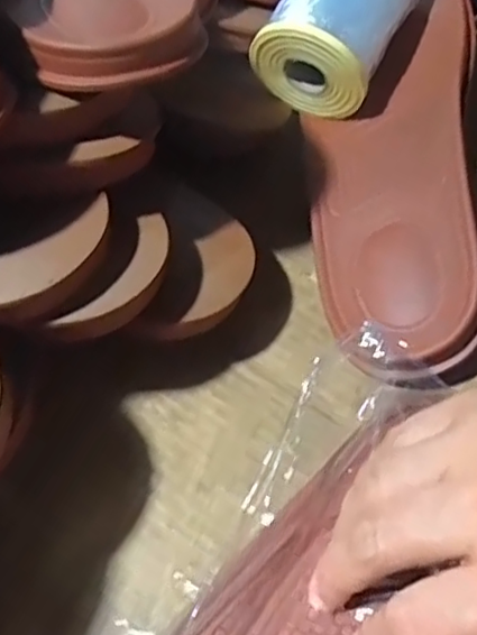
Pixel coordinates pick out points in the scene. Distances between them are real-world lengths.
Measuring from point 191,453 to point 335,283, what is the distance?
0.10 meters

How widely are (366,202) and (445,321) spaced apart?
0.256 feet

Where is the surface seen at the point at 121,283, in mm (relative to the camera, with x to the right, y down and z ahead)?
(-47, -14, 285)

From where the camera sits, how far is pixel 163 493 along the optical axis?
0.32 meters

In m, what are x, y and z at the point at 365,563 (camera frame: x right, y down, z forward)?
(0.040, 0.076, 0.236)

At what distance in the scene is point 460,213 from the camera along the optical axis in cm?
32.7

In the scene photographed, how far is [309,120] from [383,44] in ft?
0.20

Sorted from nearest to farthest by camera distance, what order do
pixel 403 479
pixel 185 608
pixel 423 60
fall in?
pixel 403 479 < pixel 185 608 < pixel 423 60

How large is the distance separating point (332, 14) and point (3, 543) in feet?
0.95

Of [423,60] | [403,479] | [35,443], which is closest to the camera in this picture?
[403,479]

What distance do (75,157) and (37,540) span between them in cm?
15.9

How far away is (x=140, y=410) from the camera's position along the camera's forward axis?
13.35 inches

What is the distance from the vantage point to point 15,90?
251mm

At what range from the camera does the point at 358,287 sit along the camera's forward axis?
1.114 ft

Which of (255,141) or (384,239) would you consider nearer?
(384,239)

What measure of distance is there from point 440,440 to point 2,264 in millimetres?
166

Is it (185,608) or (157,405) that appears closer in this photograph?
(185,608)

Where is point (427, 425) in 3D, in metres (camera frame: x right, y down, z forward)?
(0.065, 0.036, 0.250)

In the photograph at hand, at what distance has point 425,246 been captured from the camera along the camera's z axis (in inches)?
13.13

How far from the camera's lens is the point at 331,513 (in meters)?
0.29

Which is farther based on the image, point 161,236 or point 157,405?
point 157,405

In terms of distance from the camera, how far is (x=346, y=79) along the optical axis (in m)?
0.35

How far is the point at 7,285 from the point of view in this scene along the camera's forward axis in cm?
25.9
